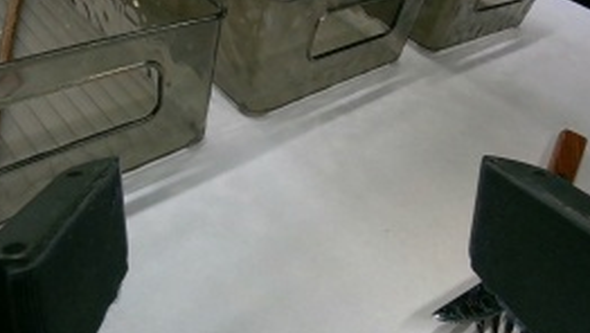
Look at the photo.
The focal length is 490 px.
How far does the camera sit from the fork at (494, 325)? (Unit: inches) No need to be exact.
8 in
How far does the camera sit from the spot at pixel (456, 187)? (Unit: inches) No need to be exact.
11 in
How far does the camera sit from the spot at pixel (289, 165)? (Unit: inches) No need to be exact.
10 in
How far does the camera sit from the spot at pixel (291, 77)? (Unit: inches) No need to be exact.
11 in
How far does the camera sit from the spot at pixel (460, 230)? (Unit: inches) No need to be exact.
10 in
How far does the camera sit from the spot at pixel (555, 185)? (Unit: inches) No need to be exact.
4 in
